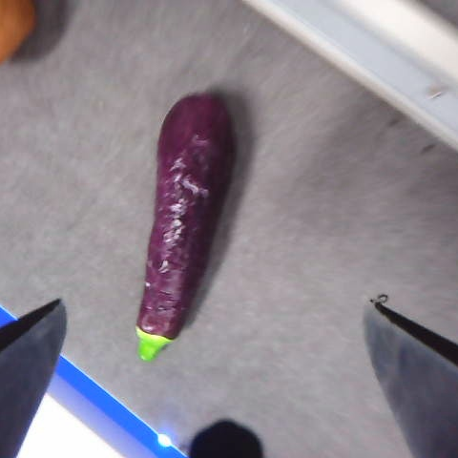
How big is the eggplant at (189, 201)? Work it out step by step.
Real size ≈ 14.8 cm
Opposite edges: (174, 339), (202, 94)
Apparent size = √((202 − 174)² + (339 − 94)²) = 247 px
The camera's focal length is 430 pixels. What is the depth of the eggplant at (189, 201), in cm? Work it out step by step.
Distance = focal length × real size / apparent size = 430 × 14.8 / 247 = 25.8 cm
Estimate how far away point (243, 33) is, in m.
0.26
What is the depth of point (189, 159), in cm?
23.7
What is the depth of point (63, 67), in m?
0.27
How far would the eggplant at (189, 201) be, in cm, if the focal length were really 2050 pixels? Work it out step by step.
Distance = focal length × real size / apparent size = 2050 × 14.8 / 247 = 122.8 cm
